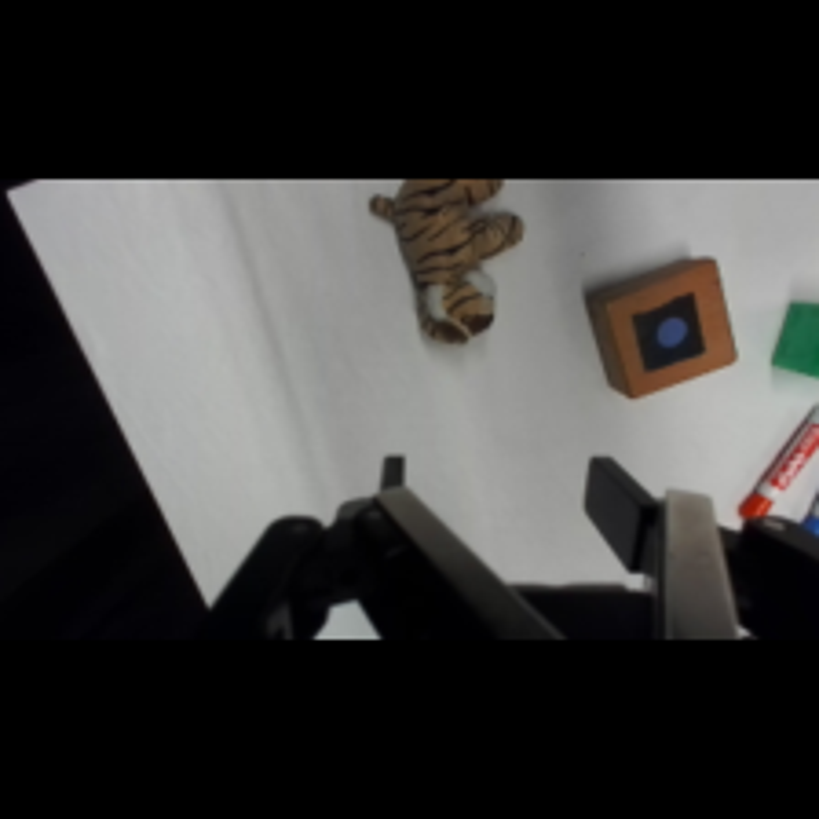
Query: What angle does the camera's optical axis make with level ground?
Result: 74°
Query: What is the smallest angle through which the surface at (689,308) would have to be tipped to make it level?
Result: 1°
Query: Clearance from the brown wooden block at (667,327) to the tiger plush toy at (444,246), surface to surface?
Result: 7 centimetres
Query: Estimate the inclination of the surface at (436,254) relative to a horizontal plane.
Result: 25°
